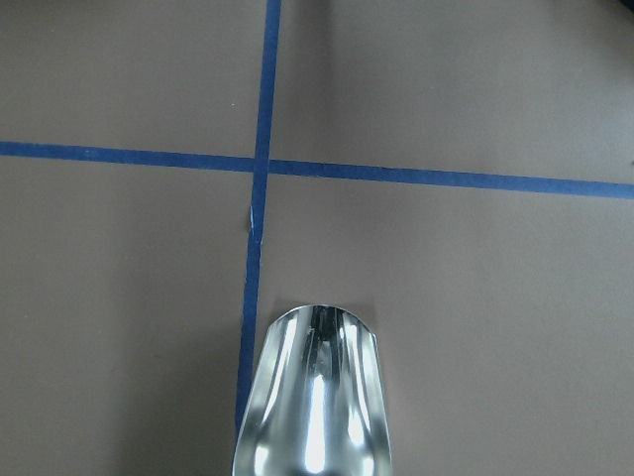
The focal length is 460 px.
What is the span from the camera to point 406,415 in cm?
31.9

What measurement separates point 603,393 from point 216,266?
0.931ft

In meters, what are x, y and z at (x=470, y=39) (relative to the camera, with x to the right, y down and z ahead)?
(0.106, -0.138, 0.320)

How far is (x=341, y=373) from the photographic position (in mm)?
301

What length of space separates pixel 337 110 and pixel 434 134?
2.75 inches

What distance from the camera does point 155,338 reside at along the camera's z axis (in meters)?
0.322

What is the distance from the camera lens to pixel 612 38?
0.318 metres

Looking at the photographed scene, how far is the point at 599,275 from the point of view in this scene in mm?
318

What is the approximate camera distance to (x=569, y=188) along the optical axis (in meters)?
0.318

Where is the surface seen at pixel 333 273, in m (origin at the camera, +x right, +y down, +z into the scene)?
(0.011, 0.026, 0.320)

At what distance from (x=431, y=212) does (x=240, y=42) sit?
0.180m

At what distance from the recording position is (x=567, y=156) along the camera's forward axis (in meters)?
0.318

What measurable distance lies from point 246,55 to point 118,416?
269mm

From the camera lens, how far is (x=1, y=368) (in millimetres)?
323

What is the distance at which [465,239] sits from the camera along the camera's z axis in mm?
319

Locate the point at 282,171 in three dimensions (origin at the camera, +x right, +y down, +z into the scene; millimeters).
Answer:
(-25, -46, 321)

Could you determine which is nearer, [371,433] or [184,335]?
[371,433]

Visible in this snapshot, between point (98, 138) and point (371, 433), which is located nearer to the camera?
point (371, 433)

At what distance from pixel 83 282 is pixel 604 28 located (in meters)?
0.407

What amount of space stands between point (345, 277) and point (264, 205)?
0.076 metres

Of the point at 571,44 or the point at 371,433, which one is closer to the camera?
the point at 371,433
